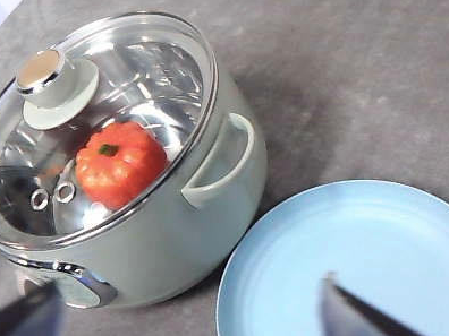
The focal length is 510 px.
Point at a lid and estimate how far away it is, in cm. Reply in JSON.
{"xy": [141, 68], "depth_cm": 47.8}
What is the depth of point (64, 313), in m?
0.497
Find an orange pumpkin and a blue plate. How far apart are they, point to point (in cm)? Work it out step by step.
Orange pumpkin: at (123, 158), depth: about 41.9 cm
Blue plate: at (400, 247), depth: about 38.6 cm
Gap in the image plane: about 22.5 cm
Depth gap = 41.9 - 38.6 = 3.3 cm
Straight-line distance = sqrt(gap in the image plane^2 + depth gap^2) = sqrt(22.5^2 + 3.3^2) = 22.7 cm
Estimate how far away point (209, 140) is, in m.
0.362
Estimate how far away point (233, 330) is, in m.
0.400
